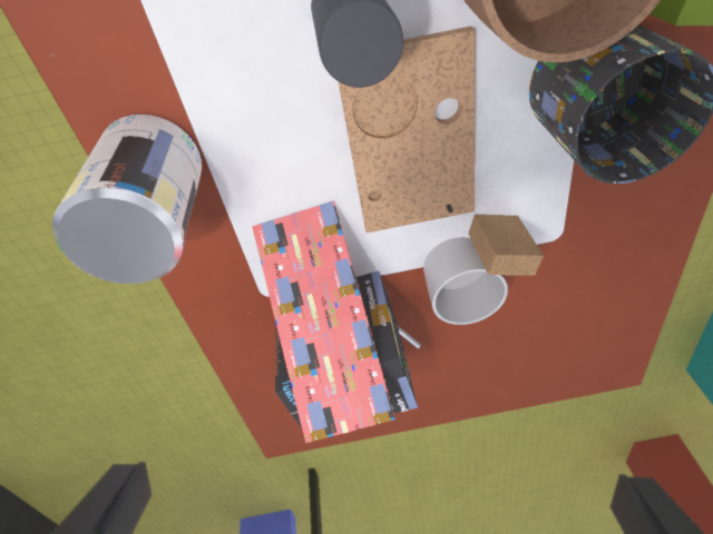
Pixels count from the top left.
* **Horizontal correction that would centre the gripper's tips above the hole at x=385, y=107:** 6 cm
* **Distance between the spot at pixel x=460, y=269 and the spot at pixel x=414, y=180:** 9 cm
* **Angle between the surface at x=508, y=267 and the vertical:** 90 degrees
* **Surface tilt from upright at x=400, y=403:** 90 degrees
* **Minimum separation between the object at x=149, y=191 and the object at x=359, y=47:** 12 cm
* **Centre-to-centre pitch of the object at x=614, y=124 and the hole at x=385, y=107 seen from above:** 16 cm
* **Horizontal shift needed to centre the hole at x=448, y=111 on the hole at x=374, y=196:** 9 cm
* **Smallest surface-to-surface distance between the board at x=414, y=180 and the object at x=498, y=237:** 1 cm
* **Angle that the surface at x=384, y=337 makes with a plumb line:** 0 degrees
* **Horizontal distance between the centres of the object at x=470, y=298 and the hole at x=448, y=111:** 17 cm
